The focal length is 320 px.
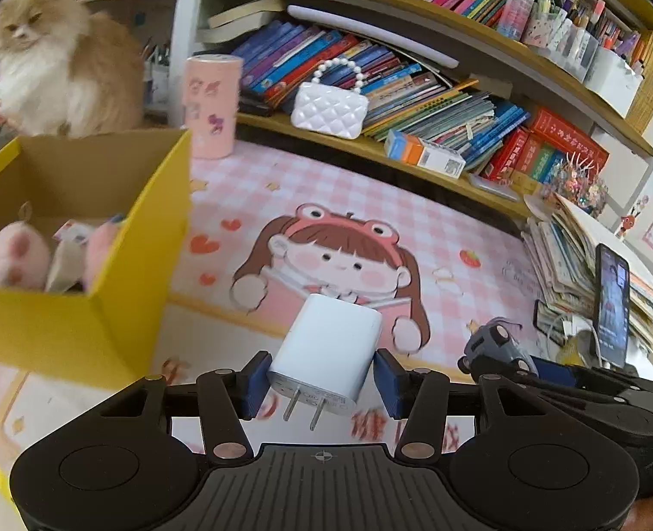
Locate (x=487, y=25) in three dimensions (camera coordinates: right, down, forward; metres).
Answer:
(0.279, -0.422, 0.388)

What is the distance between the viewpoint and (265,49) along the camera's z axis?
0.51 metres

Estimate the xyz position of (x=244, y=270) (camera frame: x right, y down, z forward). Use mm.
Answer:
(-83, 5, 320)

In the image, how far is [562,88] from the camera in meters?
0.41

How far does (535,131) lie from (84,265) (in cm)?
75.9

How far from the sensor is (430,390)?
0.280ft

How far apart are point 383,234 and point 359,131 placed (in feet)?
0.74

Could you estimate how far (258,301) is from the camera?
0.972ft

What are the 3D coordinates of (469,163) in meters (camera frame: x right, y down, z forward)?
(0.285, -0.205, 0.571)

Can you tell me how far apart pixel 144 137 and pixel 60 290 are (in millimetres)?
166

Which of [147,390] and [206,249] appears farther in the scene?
[206,249]

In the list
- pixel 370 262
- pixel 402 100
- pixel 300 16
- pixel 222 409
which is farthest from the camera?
pixel 402 100

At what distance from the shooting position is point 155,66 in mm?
607

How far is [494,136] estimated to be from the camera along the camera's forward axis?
0.53 m

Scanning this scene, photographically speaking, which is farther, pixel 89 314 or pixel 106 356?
pixel 106 356

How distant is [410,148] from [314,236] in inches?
10.69

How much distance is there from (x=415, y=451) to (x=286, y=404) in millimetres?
191

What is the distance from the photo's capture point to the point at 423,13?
0.40 metres

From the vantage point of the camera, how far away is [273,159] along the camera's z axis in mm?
512

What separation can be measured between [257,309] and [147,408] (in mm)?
219

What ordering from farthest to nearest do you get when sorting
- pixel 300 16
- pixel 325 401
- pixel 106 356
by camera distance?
pixel 300 16, pixel 106 356, pixel 325 401

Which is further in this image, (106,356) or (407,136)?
(407,136)

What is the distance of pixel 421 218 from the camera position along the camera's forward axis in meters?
0.49
